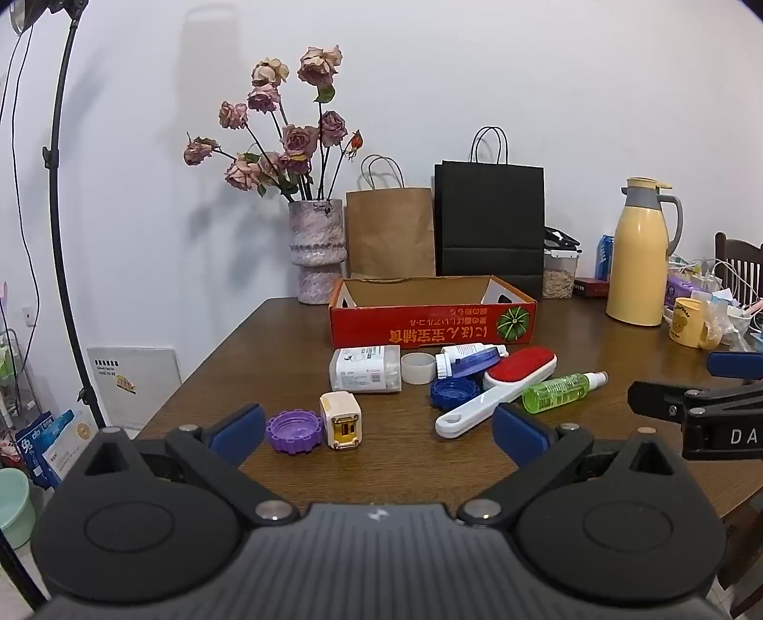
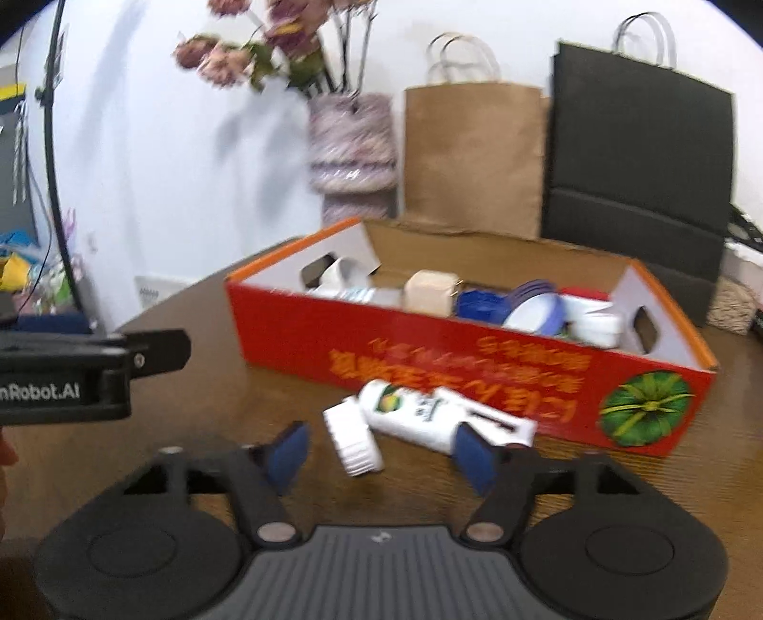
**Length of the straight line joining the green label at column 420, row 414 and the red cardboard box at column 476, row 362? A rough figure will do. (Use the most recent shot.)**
4 centimeters

